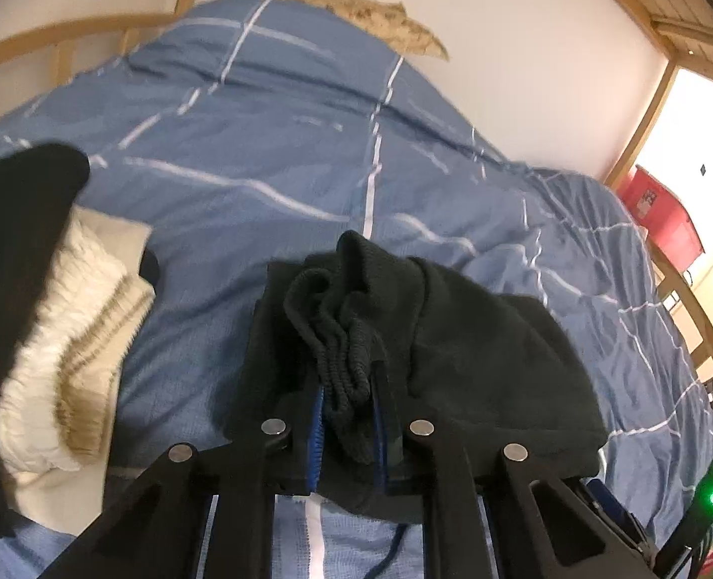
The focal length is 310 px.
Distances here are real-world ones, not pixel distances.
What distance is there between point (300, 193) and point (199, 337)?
0.185m

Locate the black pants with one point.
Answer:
(450, 341)

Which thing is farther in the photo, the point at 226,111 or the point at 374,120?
the point at 374,120

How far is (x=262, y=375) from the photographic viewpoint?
132mm

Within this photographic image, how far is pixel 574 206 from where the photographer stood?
777 mm

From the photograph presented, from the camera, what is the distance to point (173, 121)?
0.318m

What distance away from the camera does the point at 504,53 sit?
73.0cm

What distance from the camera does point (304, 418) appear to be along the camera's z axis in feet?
0.262

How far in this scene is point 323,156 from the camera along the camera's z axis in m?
0.363

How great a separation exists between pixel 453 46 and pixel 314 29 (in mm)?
569

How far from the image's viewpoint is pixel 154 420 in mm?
127

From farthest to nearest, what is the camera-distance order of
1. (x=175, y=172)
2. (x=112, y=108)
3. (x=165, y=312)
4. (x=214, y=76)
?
(x=214, y=76) > (x=112, y=108) > (x=175, y=172) > (x=165, y=312)

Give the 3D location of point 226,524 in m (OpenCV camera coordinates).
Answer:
(-0.025, 0.046, 0.043)

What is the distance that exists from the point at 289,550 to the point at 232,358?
0.119 meters

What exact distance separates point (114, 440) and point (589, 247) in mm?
920

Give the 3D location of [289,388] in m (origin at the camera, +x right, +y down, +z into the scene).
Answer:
(-0.030, 0.045, 0.133)

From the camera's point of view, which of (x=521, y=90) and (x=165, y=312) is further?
(x=521, y=90)

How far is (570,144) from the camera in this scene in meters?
0.908
